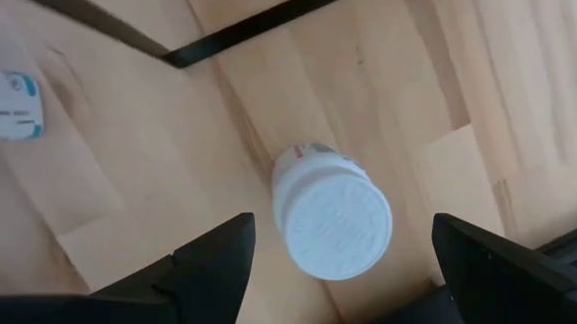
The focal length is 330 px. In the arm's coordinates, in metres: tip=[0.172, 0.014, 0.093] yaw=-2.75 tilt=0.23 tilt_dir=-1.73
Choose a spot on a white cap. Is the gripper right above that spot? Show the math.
White cap: at (337, 220)
Spot straight below the gripper: (346, 222)
Offset right in the image ≈ -0.003 m
Offset up in the image ≈ 0.000 m
Image right, in the arm's axes = (cos(yaw), sin(yaw)) = (cos(-2.75), sin(-2.75)) = (-0.924, -0.382)
Image up, in the arm's axes = (-sin(yaw), cos(yaw)) = (0.382, -0.924)
Move = offset right × image right + offset up × image up = -0.003 × (-0.924, -0.382) + 0.000 × (0.382, -0.924) = (0.003, 0.001) m
Goal = tip + move = (0.172, 0.014) + (0.003, 0.001) = (0.175, 0.015) m
Length of the move = √(0.003² + 0.001²) = 0.003 m
Lined up (within 0.02 m)? 0.003 < 0.02, so yes
